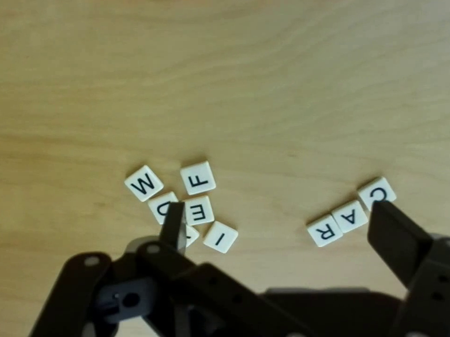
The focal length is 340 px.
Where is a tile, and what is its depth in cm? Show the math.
Position in the image: (324, 230)
Opposite edges: (312, 238), (336, 224)
Size in the image = √((336 − 312)² + (238 − 224)²) = 28 px
True size ≈ 1.9 cm
Depth = focal length × true size ÷ size in the image = 340 × 1.9 ÷ 28 = 23.1 cm
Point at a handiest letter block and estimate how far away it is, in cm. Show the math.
Position in the image: (143, 183)
Opposite edges: (134, 172), (153, 194)
Size in the image = √((153 − 134)² + (194 − 172)²) = 29 px
True size ≈ 1.9 cm
Depth = focal length × true size ÷ size in the image = 340 × 1.9 ÷ 29 = 22.3 cm
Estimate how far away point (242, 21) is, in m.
0.189
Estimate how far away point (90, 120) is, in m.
0.210
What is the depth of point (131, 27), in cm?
19.0
